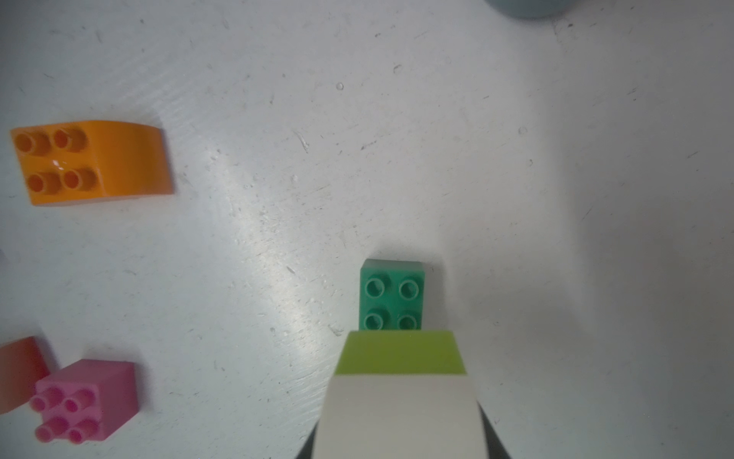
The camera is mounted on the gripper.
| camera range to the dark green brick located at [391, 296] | 12.6 centimeters. |
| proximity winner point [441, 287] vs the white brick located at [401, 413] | The white brick located at [401, 413]. |
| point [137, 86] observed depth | 12.9 centimeters. |
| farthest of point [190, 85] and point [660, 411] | Point [660, 411]. |
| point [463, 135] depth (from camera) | 13.2 centimeters. |
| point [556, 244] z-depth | 14.0 centimeters. |
